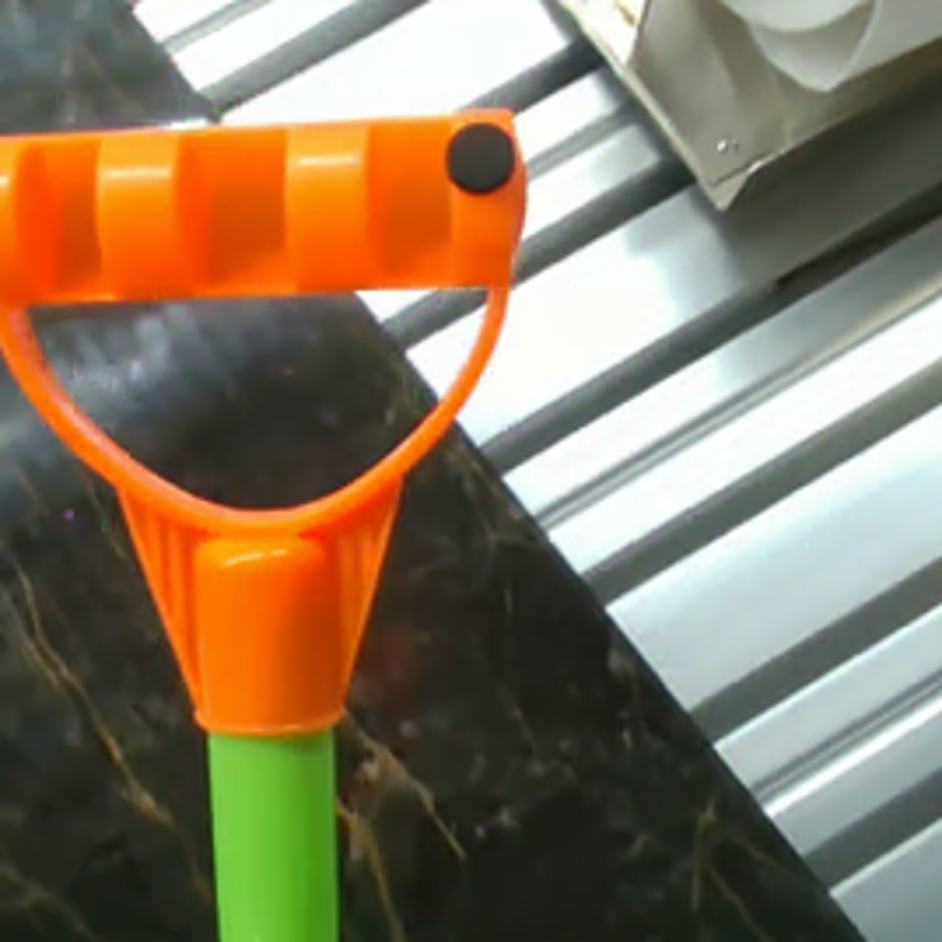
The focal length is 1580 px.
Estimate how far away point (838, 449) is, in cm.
37.9
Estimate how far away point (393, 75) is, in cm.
40.8
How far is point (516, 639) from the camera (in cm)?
36.6
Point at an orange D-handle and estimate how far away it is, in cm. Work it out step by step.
Position in the image: (215, 211)
Edge pixels: (239, 132), (270, 733)
Apparent size = sqrt((270 - 239)^2 + (733 - 132)^2) = 602 px
True size: about 5.5 cm
Distance = focal length * true size / apparent size = 1580 * 5.5 / 602 = 14.4 cm
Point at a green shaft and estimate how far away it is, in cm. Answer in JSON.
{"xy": [271, 772], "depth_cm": 14.8}
